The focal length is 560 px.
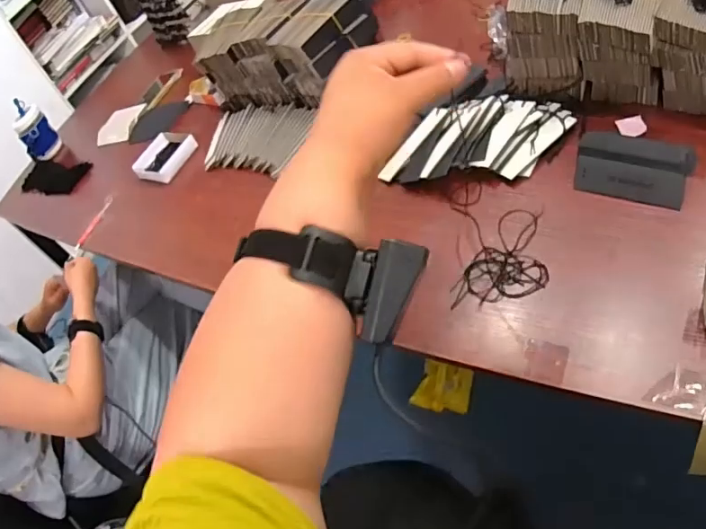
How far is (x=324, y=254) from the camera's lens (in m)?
0.345

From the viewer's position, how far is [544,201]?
607 mm

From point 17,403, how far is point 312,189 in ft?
2.086

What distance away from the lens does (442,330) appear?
1.801 feet

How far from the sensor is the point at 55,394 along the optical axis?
2.430ft

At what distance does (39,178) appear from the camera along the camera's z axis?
3.984ft

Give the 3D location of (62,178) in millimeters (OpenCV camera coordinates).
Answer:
(-694, -203, 1168)

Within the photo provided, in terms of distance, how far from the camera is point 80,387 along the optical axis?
76.9cm

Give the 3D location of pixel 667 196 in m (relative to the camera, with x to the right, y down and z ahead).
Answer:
(0.341, -0.078, 0.533)

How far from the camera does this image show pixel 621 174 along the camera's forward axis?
56.5 centimetres

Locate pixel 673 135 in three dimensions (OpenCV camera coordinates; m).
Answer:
(0.386, -0.163, 0.584)

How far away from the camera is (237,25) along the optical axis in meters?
0.926

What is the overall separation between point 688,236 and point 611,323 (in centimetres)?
13.9

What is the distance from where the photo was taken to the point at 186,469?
0.288 m
